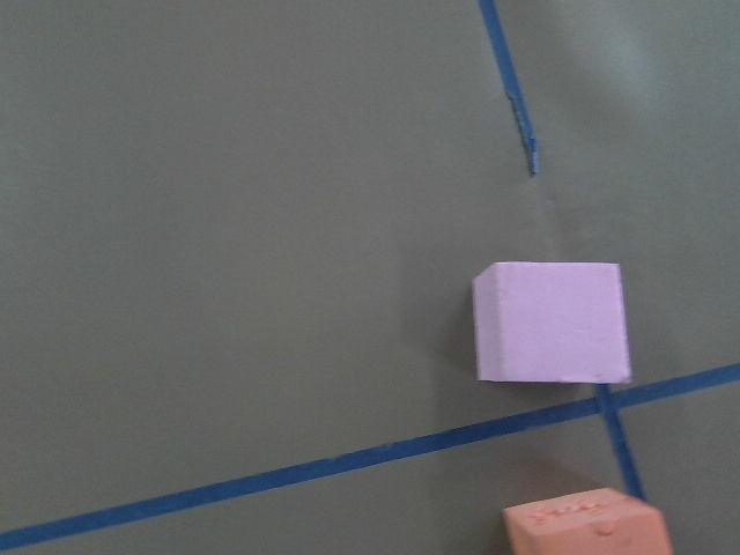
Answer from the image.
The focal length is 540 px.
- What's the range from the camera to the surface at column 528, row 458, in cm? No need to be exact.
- 31 cm
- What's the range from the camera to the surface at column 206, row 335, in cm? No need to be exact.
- 33 cm
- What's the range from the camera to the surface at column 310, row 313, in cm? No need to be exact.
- 33 cm
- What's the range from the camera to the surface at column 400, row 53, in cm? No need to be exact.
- 36 cm
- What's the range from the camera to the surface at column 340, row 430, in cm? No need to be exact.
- 32 cm
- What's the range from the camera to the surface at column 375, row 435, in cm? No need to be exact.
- 32 cm
